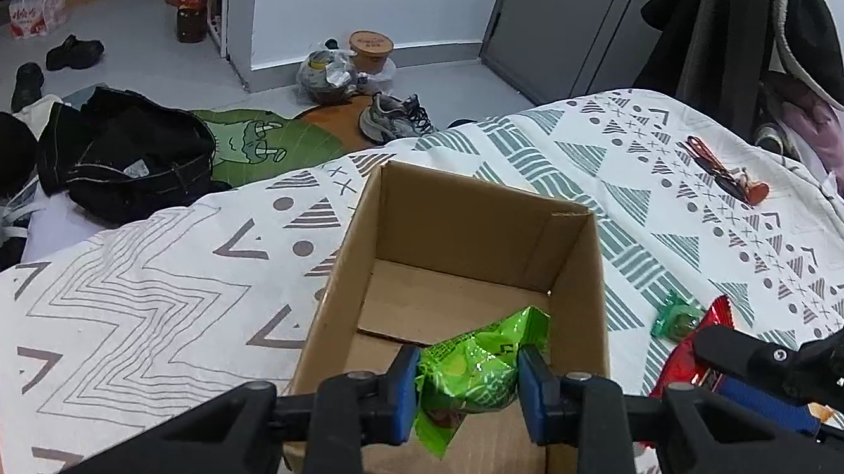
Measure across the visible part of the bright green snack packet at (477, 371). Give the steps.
True size: about 2.7 cm
Edges: (452, 338), (506, 407)
Size in pixels = sqrt((506 - 452)^2 + (407 - 338)^2) = 88 px
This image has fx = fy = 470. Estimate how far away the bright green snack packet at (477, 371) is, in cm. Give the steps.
Depth = focal length * true size / size in pixels = 470 * 2.7 / 88 = 14.4 cm
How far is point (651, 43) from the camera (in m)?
1.236
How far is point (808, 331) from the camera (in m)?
0.446
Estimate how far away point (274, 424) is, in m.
0.087
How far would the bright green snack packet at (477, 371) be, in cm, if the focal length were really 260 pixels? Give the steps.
Depth = focal length * true size / size in pixels = 260 * 2.7 / 88 = 8.0 cm
